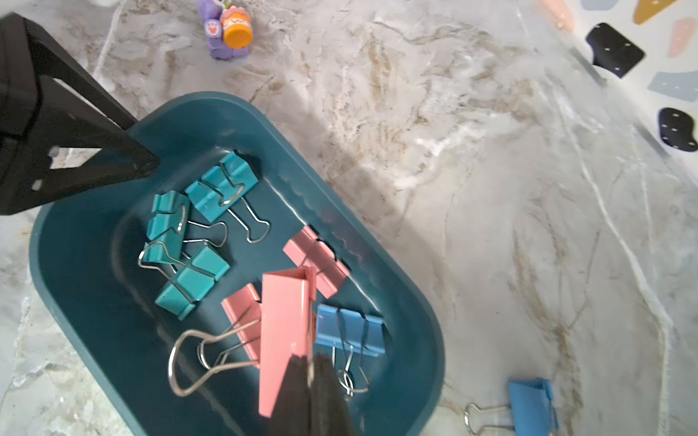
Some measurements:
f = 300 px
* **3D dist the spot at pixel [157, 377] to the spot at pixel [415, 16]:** 376 mm
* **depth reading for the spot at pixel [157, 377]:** 188 mm
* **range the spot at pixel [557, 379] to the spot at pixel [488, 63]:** 276 mm
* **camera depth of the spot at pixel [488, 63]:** 322 mm
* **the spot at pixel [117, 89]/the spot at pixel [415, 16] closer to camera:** The spot at pixel [117, 89]
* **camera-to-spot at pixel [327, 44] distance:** 290 mm
